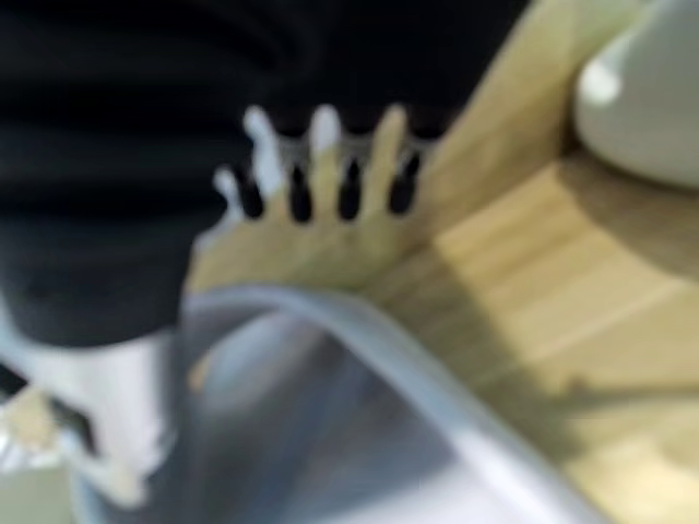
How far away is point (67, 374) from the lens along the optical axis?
70 millimetres

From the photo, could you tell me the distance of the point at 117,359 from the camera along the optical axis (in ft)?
0.23

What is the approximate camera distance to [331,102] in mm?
79

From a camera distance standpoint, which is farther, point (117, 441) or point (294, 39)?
point (117, 441)

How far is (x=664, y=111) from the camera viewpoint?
143mm

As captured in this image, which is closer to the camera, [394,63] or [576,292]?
[394,63]

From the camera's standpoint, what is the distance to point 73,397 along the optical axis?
0.07 m

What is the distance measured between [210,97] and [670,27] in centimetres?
18.4

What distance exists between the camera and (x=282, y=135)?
10.0 cm

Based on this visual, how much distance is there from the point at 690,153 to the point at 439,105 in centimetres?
14.0

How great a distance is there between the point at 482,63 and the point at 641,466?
0.476 feet

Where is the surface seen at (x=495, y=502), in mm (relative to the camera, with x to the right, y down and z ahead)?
(58, 80, 123)

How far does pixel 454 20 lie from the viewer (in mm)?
61

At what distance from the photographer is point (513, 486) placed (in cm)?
7.6

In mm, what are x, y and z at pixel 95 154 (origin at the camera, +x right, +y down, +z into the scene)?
(-32, -17, 47)

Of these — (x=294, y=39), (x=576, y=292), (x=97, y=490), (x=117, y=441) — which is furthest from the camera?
(x=576, y=292)

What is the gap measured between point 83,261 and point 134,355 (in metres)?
0.03

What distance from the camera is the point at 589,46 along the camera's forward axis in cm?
17.3

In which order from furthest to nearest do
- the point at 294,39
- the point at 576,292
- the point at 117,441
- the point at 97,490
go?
1. the point at 576,292
2. the point at 97,490
3. the point at 117,441
4. the point at 294,39

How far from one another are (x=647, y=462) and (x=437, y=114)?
0.14 meters

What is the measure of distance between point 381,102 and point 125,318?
7.2 cm

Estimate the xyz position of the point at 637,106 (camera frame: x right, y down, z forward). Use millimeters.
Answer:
(136, -77, 153)

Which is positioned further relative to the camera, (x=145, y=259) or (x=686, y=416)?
(x=686, y=416)
